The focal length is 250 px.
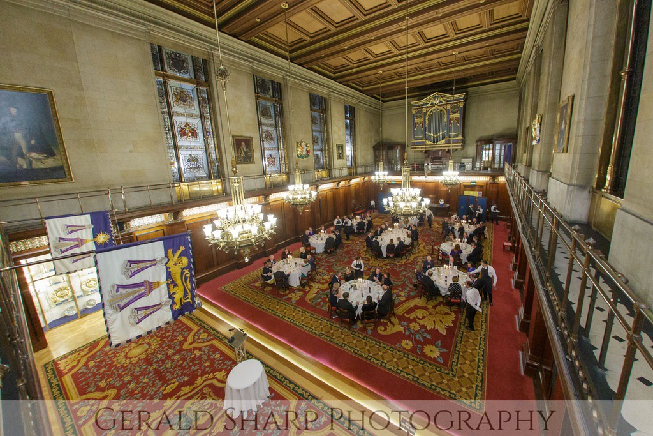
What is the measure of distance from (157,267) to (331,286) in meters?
4.67

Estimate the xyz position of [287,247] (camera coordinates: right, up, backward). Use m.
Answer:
(-2.12, -1.61, -13.73)

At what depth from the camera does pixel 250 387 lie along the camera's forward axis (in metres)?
4.77

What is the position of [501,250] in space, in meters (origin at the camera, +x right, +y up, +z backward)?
(8.22, -1.53, -11.74)

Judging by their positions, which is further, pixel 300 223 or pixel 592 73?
pixel 300 223

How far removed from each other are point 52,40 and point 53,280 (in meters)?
7.13

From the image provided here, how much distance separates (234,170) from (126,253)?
2.09 metres

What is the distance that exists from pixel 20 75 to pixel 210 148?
5.02 m

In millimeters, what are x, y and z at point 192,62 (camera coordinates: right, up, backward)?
(-5170, 5996, -9680)

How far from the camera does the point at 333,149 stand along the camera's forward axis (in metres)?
17.2

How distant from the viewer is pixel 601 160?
15.0ft

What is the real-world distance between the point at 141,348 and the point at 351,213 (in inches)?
600

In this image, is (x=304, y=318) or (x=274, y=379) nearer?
(x=274, y=379)

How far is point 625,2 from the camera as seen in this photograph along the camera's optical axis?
4.03 m

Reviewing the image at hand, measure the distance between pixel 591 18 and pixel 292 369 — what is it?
914 cm

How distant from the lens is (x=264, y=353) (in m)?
6.41

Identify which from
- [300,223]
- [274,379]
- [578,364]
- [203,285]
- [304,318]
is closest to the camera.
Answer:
[578,364]

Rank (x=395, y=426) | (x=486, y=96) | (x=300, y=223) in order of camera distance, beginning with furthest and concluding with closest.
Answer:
1. (x=486, y=96)
2. (x=300, y=223)
3. (x=395, y=426)

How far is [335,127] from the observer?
17.3 metres

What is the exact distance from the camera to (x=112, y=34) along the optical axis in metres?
7.41

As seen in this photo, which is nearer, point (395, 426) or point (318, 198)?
point (395, 426)

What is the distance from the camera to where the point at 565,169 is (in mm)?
5477

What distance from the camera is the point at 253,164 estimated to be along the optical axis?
38.4ft
